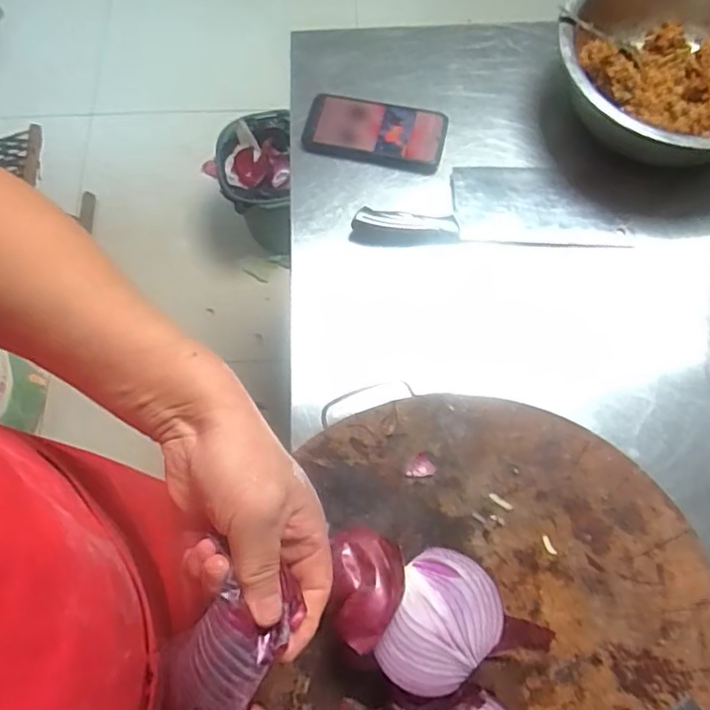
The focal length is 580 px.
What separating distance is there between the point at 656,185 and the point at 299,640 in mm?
672

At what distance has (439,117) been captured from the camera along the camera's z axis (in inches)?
28.31

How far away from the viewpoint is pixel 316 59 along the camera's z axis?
773 millimetres

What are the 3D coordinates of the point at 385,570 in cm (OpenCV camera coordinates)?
(2.3, 16.3, 44.1)

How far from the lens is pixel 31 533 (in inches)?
10.49

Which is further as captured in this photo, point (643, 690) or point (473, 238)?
point (473, 238)

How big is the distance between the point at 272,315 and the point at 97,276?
120.8cm

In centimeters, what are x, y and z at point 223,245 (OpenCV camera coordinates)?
(-36.5, -30.4, 161.9)

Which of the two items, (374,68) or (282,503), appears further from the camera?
(374,68)

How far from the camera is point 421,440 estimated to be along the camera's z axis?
519mm

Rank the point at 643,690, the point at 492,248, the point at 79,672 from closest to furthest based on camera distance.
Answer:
the point at 79,672 < the point at 643,690 < the point at 492,248

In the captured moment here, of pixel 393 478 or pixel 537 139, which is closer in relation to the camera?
pixel 393 478

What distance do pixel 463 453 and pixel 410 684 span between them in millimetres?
187

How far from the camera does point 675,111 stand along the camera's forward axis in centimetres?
70.0

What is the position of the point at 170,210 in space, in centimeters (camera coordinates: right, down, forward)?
(-53.1, -41.4, 167.3)

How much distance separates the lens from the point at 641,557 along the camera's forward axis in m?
0.481

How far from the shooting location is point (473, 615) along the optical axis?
42.1cm

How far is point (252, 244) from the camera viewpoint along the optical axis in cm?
157.6

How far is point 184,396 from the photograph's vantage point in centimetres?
34.3

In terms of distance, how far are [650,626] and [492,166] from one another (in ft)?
1.678

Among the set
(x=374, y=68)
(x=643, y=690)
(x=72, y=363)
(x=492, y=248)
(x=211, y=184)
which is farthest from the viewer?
(x=211, y=184)

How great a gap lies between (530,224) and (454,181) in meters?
0.102

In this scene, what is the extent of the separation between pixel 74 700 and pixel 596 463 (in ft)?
1.378
